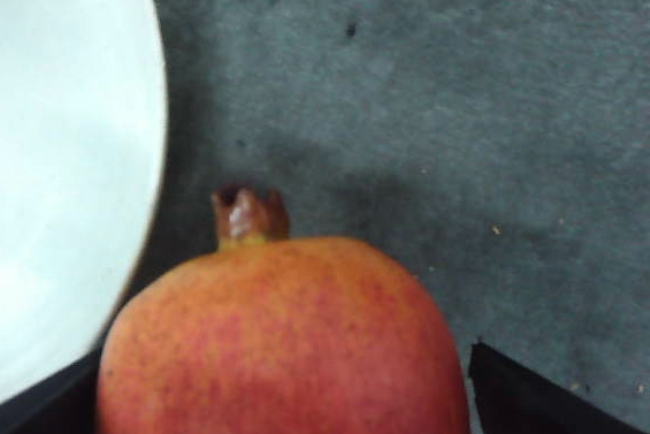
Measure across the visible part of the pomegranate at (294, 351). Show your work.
Real span ≈ 6.4 cm
Opposite edges: (104, 351), (455, 351)
Span in pixels = 455 - 104 = 351 px
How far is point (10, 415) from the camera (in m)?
0.091
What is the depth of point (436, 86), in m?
0.142
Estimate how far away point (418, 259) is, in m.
0.144
